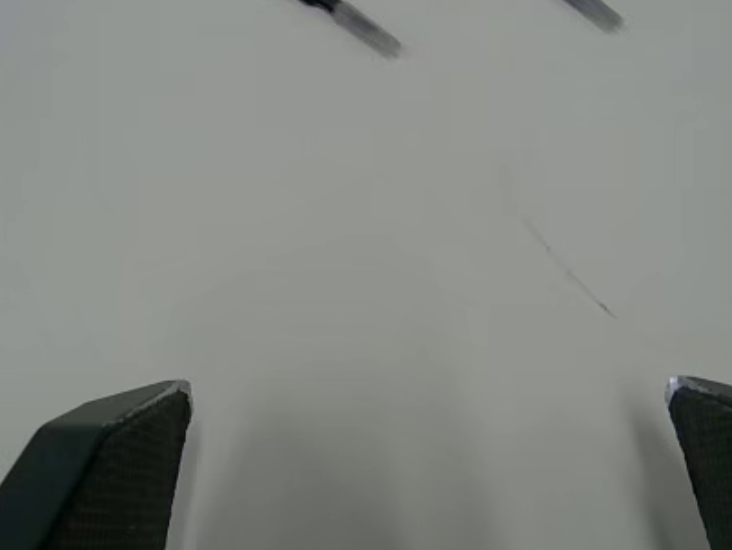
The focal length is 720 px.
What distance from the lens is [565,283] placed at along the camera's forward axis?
0.127 m

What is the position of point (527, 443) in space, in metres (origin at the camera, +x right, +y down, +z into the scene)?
(0.025, 0.026, 0.110)

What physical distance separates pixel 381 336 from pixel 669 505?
0.052 metres

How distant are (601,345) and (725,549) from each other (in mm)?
43

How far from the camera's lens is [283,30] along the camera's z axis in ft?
0.587

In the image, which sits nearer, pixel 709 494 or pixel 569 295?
pixel 709 494

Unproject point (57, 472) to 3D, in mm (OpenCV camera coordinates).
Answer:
(-29, 18, 65)

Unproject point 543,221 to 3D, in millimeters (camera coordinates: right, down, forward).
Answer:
(33, -10, 136)

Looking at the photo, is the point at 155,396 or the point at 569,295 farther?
the point at 569,295

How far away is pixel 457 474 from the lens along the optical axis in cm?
10.7

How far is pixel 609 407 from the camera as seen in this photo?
0.112 metres

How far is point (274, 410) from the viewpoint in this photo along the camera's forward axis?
113 mm

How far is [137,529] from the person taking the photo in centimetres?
7.8

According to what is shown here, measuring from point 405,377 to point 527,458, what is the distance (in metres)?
0.023

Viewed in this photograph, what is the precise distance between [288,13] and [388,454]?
0.121 m

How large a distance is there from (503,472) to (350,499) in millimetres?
24

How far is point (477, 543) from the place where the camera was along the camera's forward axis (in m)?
0.101

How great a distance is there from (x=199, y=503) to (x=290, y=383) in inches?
0.92

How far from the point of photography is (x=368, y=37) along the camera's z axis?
17.8 cm

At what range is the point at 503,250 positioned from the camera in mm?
132
